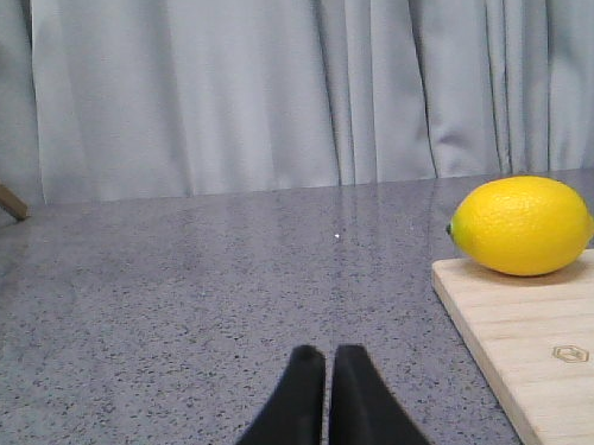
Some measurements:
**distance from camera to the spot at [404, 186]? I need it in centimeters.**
The spot at [404, 186] sits about 70.7 cm away.

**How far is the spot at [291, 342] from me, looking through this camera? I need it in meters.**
The camera is 0.362 m from the spot at [291, 342].

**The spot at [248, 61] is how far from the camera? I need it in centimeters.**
Roughly 70.6 cm from the viewpoint.

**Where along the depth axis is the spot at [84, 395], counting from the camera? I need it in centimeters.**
It's roughly 32.8 cm from the lens.

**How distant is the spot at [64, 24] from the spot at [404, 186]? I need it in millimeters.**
About 433 mm apart.

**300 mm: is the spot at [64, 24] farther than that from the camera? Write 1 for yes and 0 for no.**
1

